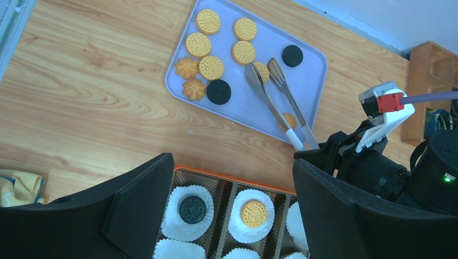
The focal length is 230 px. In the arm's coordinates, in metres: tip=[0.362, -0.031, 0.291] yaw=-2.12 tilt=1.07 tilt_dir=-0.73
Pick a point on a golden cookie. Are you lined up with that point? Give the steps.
Golden cookie: pixel (263, 70)
Where the gripper would land if it went straight down: (188, 165)
Offset right in the image ≈ 0.142 m
Offset up in the image ≈ 0.193 m
Image right, in the arm's axes = (cos(yaw), sin(yaw)) = (cos(-2.12), sin(-2.12)) = (-0.522, -0.853)
Image up, in the arm's axes = (-sin(yaw), cos(yaw)) = (0.853, -0.522)
Move = offset right · image right + offset up · image up = 0.142 · (-0.522, -0.853) + 0.193 · (0.853, -0.522) = (0.091, -0.222) m
Goal = tip + move = (0.362, -0.031) + (0.091, -0.222) = (0.453, -0.253) m
Distance to move = √(0.091² + (-0.222)²) = 0.240 m
Lined up (within 0.02 m)? 0.240 ≥ 0.02, so no
